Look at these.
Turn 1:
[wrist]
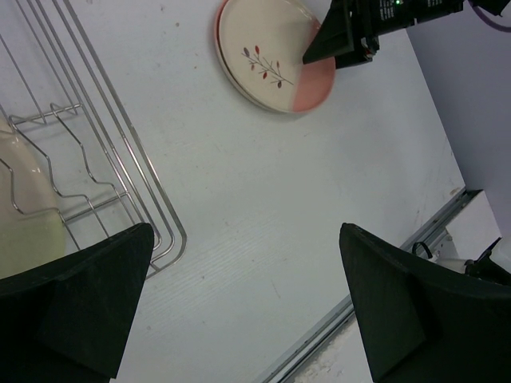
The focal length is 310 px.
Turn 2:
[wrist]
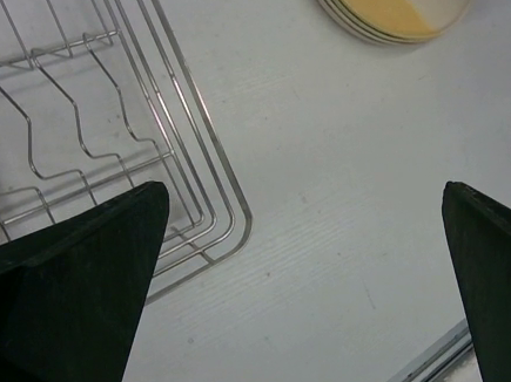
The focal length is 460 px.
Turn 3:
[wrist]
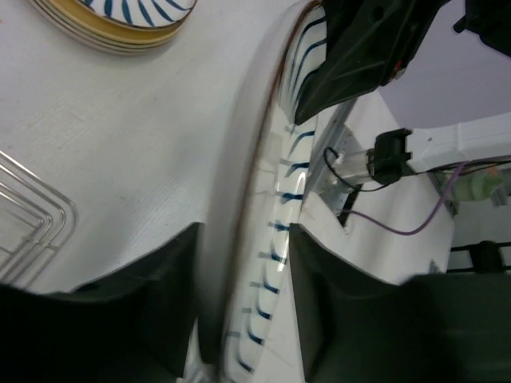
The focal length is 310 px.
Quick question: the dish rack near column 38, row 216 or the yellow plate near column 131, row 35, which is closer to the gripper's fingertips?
The dish rack.
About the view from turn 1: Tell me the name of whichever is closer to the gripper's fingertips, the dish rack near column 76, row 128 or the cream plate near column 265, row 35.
The dish rack.
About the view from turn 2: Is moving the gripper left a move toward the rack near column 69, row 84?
Yep.
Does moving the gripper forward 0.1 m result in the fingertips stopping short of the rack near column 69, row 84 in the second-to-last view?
Yep.
